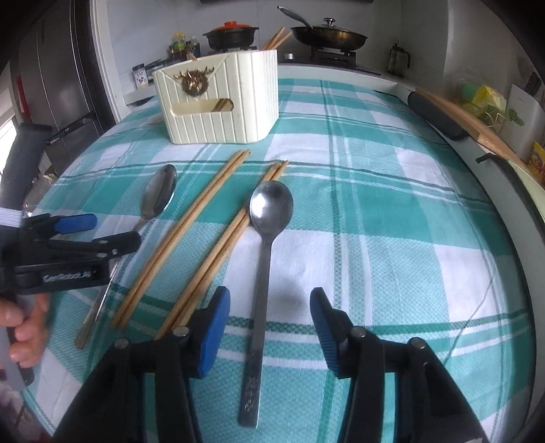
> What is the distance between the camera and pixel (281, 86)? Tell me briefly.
From the viewpoint of this photo, pixel (281, 86) is 47.6cm away.
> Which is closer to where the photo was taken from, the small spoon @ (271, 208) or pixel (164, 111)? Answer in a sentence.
Comparing the small spoon @ (271, 208) with pixel (164, 111), the nearer to the camera is the small spoon @ (271, 208).
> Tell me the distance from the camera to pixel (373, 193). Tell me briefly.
The depth of pixel (373, 193) is 19.3cm.
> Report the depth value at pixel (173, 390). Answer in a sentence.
From where the picture was taken, pixel (173, 390) is about 4.6cm away.
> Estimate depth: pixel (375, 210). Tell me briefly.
The depth of pixel (375, 210) is 17.8cm.
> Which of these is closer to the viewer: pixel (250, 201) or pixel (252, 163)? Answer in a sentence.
In this photo, of pixel (250, 201) and pixel (252, 163), the one closer to the camera is pixel (250, 201).
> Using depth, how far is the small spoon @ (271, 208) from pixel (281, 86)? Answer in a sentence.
A straight line from the small spoon @ (271, 208) to pixel (281, 86) would be 50.6cm long.
